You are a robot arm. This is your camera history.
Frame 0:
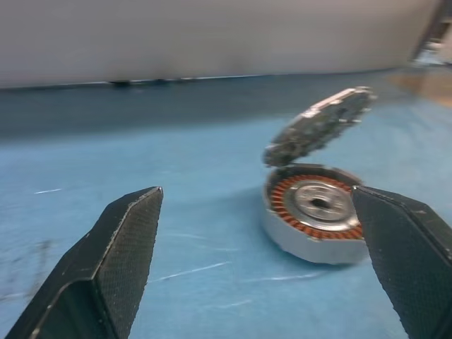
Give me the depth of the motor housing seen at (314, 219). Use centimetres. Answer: I'd estimate 19.8 cm.
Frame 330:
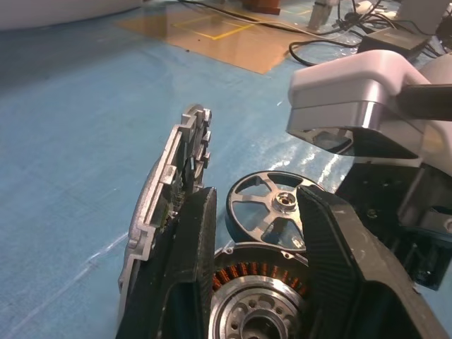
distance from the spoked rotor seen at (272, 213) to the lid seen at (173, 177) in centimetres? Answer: It's about 12.5 cm.
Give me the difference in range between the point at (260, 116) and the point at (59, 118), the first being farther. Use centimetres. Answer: 5.1 cm.
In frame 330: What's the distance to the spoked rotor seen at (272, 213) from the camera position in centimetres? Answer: Depth: 19.2 cm.
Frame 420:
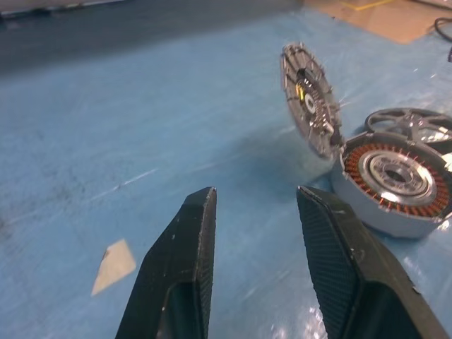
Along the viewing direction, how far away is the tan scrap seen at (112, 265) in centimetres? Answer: I'd estimate 18.0 cm.
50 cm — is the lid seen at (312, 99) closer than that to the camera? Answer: yes
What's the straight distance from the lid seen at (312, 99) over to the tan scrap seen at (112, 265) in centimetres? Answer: Just about 18.6 cm.
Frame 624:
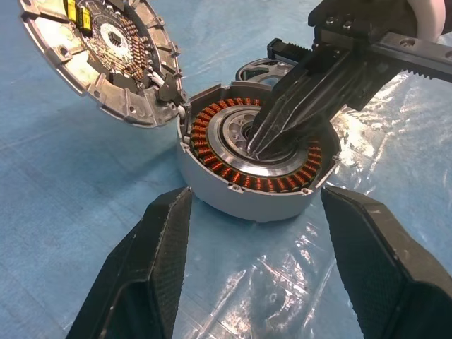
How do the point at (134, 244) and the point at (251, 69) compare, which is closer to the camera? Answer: The point at (134, 244) is closest.
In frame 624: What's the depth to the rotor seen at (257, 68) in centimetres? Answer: The depth is 22.3 cm.
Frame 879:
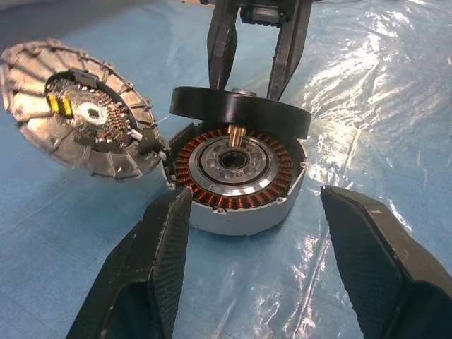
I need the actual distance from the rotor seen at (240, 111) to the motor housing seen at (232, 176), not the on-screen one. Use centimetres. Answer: Straight line: 4.6 cm.
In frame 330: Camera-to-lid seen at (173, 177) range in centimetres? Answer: It's 7.8 cm away.
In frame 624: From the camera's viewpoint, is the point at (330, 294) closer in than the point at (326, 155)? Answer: yes
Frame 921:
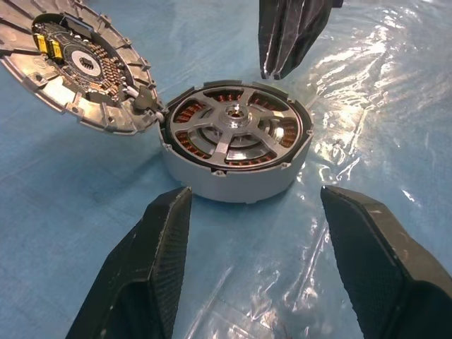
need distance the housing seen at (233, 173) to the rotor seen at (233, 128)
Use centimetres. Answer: They're about 3.5 cm apart.
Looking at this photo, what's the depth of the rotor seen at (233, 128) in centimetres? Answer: It's 16.1 cm away.
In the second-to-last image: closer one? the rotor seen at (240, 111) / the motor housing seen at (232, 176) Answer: It's the rotor.
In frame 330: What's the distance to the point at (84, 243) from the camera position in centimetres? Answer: 18.4 cm from the camera.
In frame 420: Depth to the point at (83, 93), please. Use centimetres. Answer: Depth: 31.6 cm.
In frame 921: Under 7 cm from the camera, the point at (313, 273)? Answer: no
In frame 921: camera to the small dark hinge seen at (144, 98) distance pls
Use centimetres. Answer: I'd say 16.1 cm.
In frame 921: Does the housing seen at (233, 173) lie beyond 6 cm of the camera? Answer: yes
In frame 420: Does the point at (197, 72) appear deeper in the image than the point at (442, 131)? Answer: yes
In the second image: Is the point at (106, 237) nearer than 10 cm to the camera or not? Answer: no
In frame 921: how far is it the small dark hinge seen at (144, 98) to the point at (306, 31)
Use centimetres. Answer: About 9.4 cm.
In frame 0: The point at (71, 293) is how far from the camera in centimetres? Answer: Roughly 5.8 cm.
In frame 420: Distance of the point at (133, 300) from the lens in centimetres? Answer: 6.0 cm from the camera.
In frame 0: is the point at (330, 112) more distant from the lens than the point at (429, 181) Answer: no
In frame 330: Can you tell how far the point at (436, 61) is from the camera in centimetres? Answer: Roughly 14.0 cm from the viewpoint.
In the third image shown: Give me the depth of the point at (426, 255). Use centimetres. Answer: Maybe 20.0 cm.
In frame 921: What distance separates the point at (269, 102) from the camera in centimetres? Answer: The camera is 18.5 cm from the point at (269, 102).
